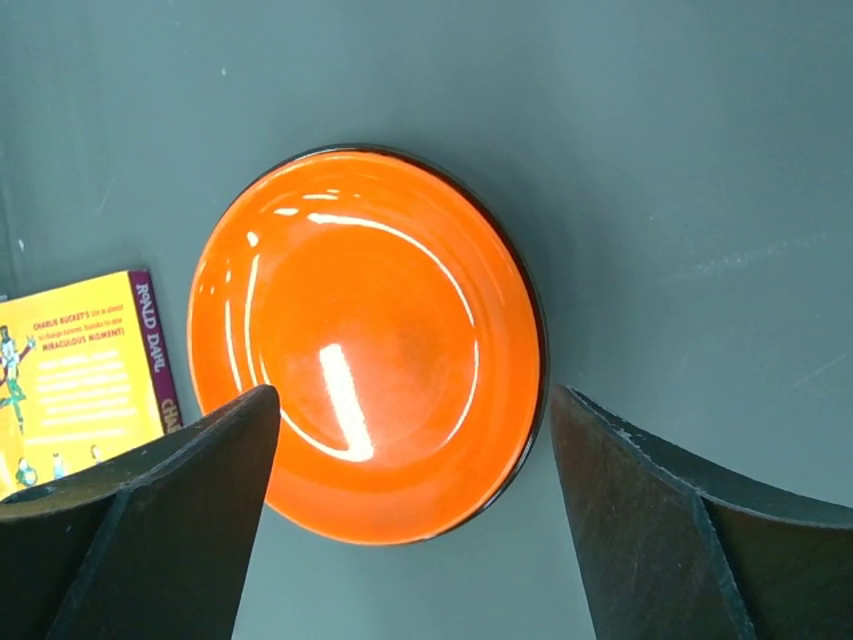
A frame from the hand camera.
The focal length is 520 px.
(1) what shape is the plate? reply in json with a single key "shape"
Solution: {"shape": "round"}
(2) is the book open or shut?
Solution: it's shut
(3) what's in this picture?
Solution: a shiny orange plate with a dark rim sits on a grey surface between two dark gripper fingers, with a yellow roald dahl book off to the left.
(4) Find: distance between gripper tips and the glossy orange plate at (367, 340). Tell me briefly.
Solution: Close to 6.7 cm.
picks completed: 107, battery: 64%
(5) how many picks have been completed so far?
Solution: 107 picks have been completed.
